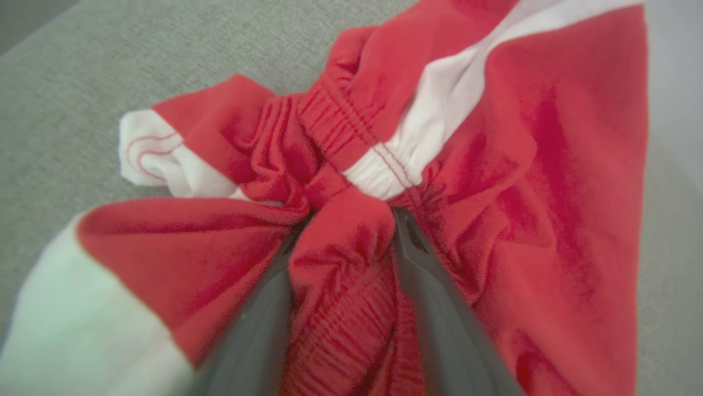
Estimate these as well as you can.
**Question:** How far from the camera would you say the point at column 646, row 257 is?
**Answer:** 13.6 centimeters

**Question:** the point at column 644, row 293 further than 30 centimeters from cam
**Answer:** no

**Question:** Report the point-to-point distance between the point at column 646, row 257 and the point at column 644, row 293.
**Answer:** 2.0 centimeters

